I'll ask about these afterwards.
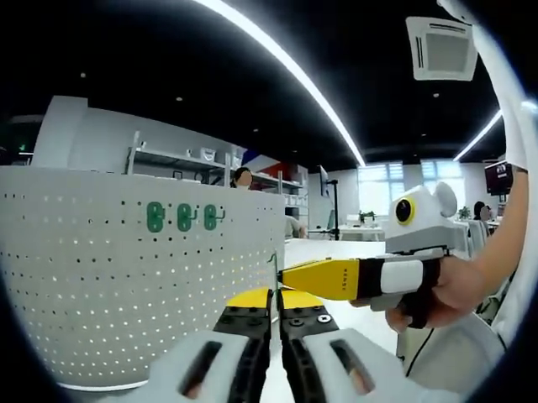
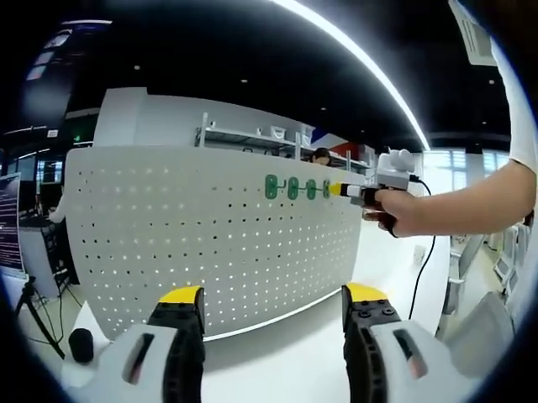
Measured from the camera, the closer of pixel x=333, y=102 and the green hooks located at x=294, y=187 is the green hooks located at x=294, y=187.
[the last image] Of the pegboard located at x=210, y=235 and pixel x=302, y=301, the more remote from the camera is pixel x=302, y=301.
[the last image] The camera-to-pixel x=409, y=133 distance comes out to 3.38 m.
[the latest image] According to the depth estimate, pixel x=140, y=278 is 0.21 m from the camera.
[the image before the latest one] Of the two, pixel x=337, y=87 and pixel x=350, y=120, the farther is pixel x=350, y=120.
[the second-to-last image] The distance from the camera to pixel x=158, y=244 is 0.22 m.
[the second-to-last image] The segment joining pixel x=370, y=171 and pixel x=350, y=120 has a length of 2.82 m.
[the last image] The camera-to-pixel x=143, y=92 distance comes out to 1.72 m.
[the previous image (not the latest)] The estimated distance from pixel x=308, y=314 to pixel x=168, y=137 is 3.16 m.
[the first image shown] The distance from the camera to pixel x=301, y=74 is 1.63 m.
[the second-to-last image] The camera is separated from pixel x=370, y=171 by 5.20 m.
